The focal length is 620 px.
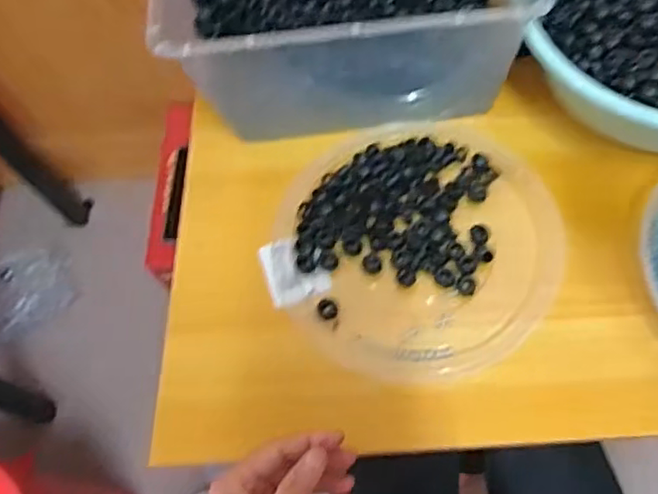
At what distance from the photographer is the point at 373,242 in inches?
20.54

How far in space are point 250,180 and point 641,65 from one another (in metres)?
0.369

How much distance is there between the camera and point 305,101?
538 mm

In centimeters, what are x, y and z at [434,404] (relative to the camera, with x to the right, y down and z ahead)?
(8.2, 11.9, 46.1)

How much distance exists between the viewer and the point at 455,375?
1.533ft

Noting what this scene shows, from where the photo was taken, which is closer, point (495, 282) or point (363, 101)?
point (495, 282)

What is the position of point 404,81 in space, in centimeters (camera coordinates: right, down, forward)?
(6.9, -14.5, 53.7)

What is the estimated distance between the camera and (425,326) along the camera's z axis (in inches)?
19.18

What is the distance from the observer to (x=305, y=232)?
52.8cm

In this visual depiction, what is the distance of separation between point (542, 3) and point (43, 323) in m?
0.910

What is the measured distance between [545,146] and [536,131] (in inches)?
0.66

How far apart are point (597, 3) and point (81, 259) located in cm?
89.6

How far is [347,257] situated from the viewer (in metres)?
0.519

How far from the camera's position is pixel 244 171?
620 millimetres

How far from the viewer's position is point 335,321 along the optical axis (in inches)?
19.64

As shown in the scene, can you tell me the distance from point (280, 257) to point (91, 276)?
0.648 metres

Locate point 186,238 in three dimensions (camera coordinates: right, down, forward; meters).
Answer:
(-0.116, -0.008, 0.550)

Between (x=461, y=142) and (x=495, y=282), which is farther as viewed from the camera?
(x=461, y=142)

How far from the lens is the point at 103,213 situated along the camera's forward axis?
3.983ft

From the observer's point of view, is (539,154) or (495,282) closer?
(495,282)

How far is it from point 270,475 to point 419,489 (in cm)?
15.3
